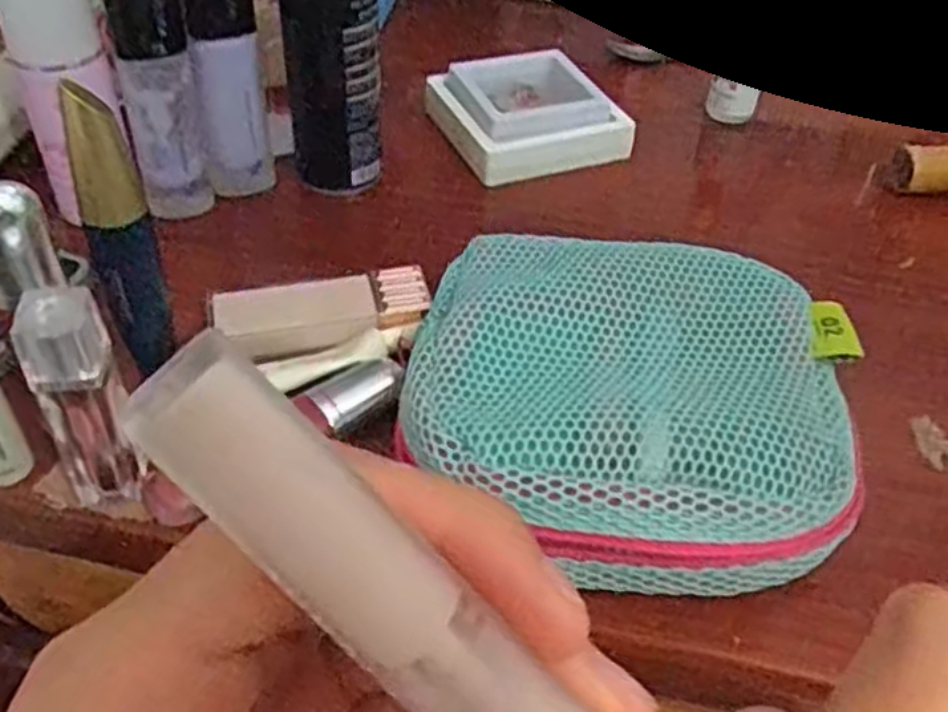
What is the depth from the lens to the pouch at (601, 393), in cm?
31.7
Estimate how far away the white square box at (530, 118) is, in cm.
49.6
